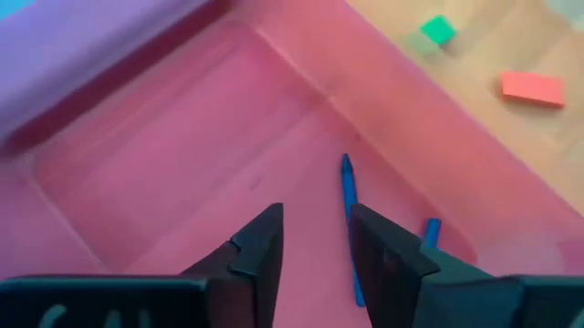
<question>With y measured upward from the image's bottom edge, is the y of the green eraser at pixel [436, 28] greater than the y of the blue crayon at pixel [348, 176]? Answer in JSON.</question>
<answer>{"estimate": "yes"}</answer>
<question>Would telling the robot to swing its gripper leftward in the camera frame send it toward it or away from it, with respect to the green eraser at pixel [436, 28]? Answer in JSON.</question>
<answer>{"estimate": "away from it"}</answer>
<question>If the photo were cut along a vertical line running between the blue crayon and the green eraser at pixel [436, 28], which piece would hold the green eraser at pixel [436, 28], the right or left one? Answer in JSON.</question>
<answer>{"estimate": "right"}</answer>
<question>If something were placed exactly halfway between the red eraser at pixel [527, 87] and the blue crayon, would it appear to the left of the red eraser at pixel [527, 87]? Answer in JSON.</question>
<answer>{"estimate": "yes"}</answer>
<question>If you guide a person facing the camera toward the red eraser at pixel [527, 87] by clock directions, with 12 straight ahead, is it closer to 9 o'clock or 3 o'clock? Answer in JSON.</question>
<answer>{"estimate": "9 o'clock"}</answer>
